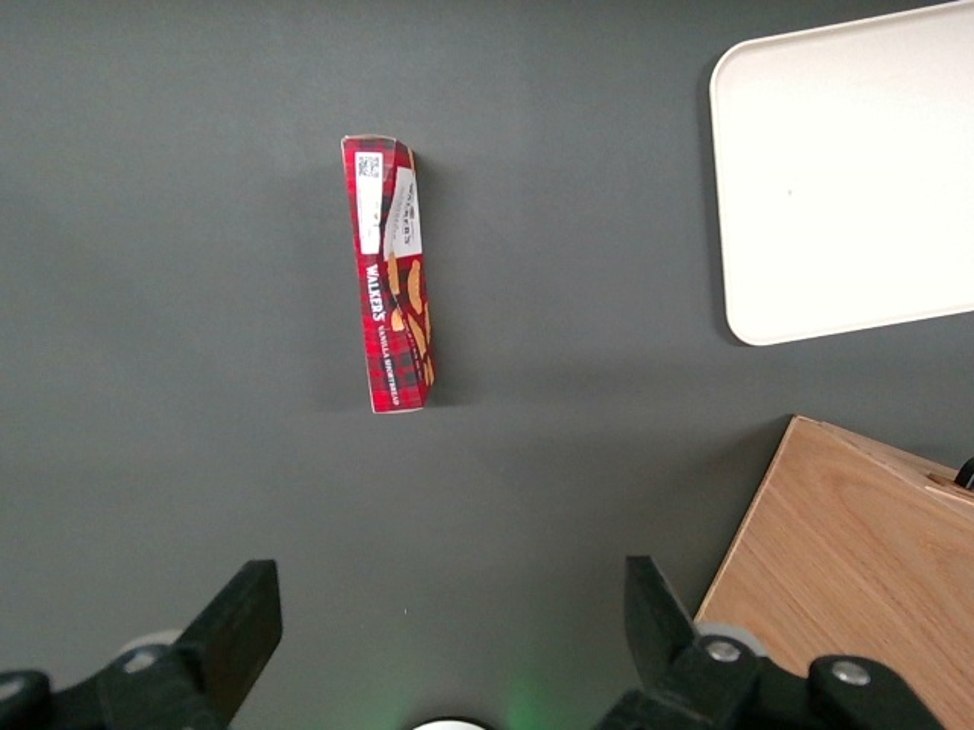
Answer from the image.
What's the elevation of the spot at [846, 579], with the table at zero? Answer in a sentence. Its height is 160 mm.
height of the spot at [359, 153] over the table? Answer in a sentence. It's 109 mm up.
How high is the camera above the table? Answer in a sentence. The camera is at 557 mm.
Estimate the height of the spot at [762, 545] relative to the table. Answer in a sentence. Its height is 50 mm.
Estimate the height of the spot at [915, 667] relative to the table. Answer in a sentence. It's 237 mm up.
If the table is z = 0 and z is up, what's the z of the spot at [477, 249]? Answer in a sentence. Its height is 0 mm.
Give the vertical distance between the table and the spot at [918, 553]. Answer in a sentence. Its height is 204 mm.
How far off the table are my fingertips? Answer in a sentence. The tips are 411 mm up.
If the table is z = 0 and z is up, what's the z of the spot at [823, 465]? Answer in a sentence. It's 79 mm up.
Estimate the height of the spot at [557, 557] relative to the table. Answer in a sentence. It's 0 mm up.
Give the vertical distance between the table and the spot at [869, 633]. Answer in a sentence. Its height is 198 mm.
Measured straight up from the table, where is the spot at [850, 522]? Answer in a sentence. It's 138 mm up.
